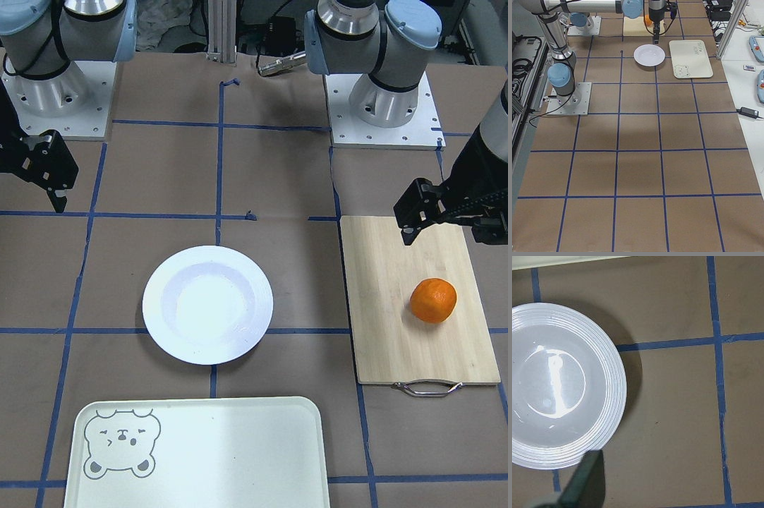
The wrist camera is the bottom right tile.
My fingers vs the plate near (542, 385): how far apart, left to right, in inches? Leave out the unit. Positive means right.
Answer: -8.2
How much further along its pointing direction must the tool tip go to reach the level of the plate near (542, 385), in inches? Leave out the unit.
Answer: 12.4
